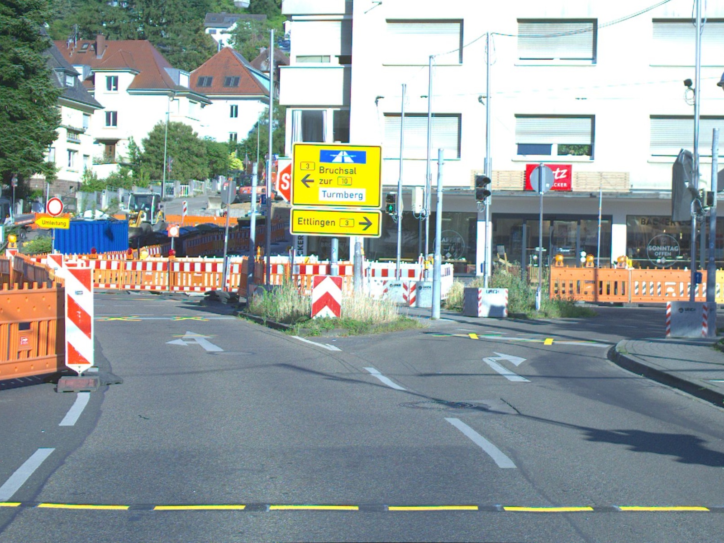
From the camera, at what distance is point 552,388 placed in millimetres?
17038

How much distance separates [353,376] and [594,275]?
2463 centimetres

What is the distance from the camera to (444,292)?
121 feet

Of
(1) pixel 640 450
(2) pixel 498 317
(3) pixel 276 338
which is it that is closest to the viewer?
(1) pixel 640 450

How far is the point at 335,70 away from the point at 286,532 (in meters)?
43.0

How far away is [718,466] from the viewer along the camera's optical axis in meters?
11.0

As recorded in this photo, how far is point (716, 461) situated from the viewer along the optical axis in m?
11.4

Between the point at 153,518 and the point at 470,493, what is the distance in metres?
2.10

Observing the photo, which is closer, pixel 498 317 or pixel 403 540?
pixel 403 540

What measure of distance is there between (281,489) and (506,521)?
1.66m

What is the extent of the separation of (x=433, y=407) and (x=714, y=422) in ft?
9.01

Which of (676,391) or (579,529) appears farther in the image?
(676,391)

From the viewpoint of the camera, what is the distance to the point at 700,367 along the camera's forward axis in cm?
1934

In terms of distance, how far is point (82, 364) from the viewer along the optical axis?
16.6m

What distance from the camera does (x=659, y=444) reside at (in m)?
12.2

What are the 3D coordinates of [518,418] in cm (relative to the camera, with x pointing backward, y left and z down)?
(-1404, -142, 132)

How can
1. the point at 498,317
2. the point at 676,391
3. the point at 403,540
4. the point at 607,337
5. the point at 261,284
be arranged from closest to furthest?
the point at 403,540
the point at 676,391
the point at 607,337
the point at 498,317
the point at 261,284

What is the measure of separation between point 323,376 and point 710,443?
22.7 feet

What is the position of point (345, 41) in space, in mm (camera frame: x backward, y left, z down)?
(-50868, 557, -7506)

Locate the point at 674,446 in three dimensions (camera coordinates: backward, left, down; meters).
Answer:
(-12.09, -2.44, 1.36)

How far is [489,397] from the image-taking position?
16.0 meters

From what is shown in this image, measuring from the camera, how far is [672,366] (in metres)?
19.5

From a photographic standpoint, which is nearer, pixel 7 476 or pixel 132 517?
pixel 132 517
